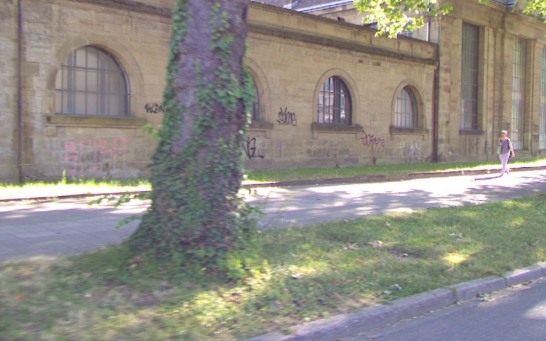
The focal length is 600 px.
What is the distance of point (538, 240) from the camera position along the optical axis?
9.62m

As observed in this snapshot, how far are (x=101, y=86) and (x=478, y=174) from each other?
1361 centimetres

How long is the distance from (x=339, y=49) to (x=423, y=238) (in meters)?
14.7

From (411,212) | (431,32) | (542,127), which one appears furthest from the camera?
(542,127)

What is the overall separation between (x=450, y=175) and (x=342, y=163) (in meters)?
3.97

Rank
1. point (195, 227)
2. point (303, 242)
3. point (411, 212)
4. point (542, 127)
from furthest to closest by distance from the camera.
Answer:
point (542, 127), point (411, 212), point (303, 242), point (195, 227)

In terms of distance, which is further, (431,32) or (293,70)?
(431,32)

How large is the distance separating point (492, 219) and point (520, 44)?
2699cm

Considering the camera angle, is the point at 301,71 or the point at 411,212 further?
the point at 301,71

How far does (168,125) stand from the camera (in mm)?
5870

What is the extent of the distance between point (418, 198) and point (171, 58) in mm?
9321

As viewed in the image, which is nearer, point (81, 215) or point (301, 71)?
point (81, 215)

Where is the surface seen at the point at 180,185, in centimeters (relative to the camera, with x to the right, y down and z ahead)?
(-90, 14, 579)

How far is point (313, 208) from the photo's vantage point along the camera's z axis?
11303 millimetres

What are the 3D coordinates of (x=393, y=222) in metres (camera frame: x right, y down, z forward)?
(1.94, 0.81, 9.93)

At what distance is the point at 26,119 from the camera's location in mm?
14019

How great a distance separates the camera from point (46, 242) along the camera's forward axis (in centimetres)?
704

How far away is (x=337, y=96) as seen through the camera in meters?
25.9

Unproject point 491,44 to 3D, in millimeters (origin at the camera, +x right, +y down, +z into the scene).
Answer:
(11289, -6269, 31721)

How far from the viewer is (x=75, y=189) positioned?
1183cm

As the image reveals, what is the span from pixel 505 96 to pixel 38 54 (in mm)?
25838

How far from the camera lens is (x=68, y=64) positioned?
15.1 metres

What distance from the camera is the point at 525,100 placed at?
116ft
